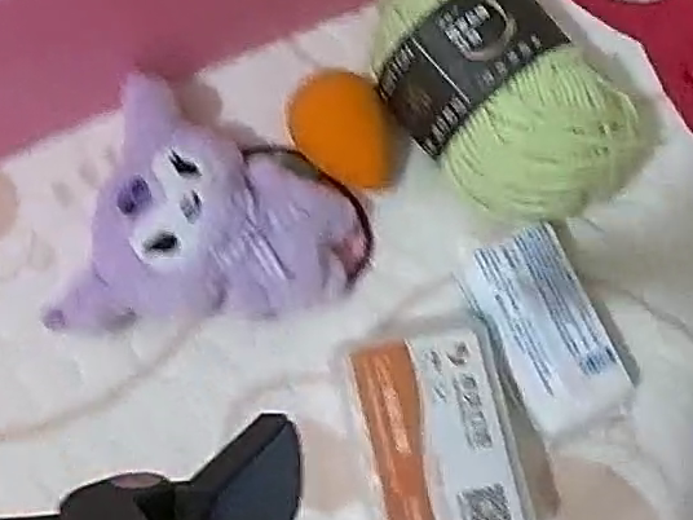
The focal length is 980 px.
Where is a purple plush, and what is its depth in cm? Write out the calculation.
Location: (199, 224)
Edge pixels: (97, 200), (345, 288)
Size in pixels = sqrt((345 - 97)^2 + (288 - 200)^2) = 263 px
Actual size: about 10.5 cm
Distance = focal length * actual size / size in pixels = 980 * 10.5 / 263 = 39.1 cm
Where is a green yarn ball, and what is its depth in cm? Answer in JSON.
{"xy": [559, 136], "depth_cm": 37.3}
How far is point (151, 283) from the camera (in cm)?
35.4
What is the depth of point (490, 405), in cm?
36.8
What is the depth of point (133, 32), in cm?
35.5
